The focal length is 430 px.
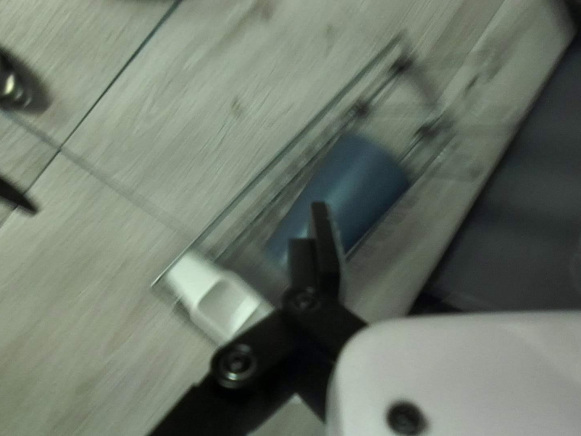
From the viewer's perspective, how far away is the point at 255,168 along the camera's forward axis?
451 millimetres

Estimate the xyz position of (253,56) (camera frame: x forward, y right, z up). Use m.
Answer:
(0.427, -0.036, 0.159)

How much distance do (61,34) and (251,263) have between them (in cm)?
27.2

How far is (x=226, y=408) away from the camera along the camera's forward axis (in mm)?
91

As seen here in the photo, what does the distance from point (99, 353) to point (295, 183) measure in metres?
0.259

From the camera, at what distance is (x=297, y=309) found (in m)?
0.105

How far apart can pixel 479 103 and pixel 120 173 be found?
1.631ft

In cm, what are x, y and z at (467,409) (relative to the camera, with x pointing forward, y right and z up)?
(6.8, 2.7, -2.9)

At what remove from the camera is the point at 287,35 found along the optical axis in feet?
1.451

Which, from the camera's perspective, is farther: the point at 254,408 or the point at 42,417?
the point at 42,417

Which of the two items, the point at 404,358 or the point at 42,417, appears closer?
the point at 404,358

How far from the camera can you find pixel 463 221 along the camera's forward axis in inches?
26.84

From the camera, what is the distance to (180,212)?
0.417 meters

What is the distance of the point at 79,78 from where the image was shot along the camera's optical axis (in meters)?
0.349

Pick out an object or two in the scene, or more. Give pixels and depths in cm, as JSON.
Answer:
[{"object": "white holder", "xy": [222, 302], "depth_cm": 34.8}]

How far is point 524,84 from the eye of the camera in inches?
26.33

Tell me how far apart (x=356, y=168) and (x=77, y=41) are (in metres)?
0.267
